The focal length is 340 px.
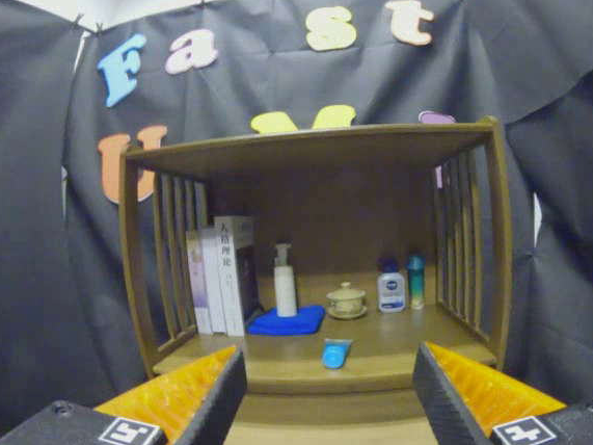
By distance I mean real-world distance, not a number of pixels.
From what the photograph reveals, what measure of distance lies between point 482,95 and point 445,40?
330mm

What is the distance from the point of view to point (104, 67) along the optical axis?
1.196 metres

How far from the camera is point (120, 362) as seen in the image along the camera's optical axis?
1.116 meters

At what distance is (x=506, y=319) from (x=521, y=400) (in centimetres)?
37.9

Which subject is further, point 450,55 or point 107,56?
point 107,56

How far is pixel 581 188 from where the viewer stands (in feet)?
2.107

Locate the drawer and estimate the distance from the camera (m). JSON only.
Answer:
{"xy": [332, 443], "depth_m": 0.393}

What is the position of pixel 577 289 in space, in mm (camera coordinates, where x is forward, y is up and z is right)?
(675, -226, 785)

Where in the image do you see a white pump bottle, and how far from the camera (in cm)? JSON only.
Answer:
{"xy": [285, 281], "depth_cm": 72.8}

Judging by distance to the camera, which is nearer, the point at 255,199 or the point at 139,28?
the point at 255,199

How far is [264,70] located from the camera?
1.154 meters

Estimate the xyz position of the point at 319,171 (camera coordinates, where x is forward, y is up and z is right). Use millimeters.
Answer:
(747, 133, 50)

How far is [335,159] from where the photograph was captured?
0.602 m

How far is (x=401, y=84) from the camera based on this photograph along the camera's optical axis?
1107mm

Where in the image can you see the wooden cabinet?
(496, 256)

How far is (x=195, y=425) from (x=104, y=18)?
2186 mm

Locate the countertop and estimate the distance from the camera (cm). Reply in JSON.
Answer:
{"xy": [378, 355], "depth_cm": 49.0}

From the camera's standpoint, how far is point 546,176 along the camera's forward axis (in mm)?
794

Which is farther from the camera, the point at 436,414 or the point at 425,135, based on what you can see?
the point at 425,135

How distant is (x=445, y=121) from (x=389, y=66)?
12.55 inches

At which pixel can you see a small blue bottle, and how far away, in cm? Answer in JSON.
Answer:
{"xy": [337, 351], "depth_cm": 47.2}

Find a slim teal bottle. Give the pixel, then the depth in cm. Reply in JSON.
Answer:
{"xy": [416, 281], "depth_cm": 71.0}

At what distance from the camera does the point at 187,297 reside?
644 millimetres
